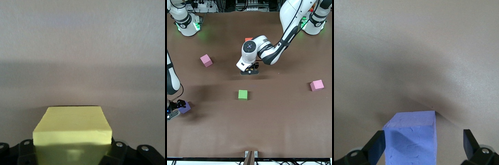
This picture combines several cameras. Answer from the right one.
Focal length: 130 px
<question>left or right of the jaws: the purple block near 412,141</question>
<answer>I'm going with left.</answer>
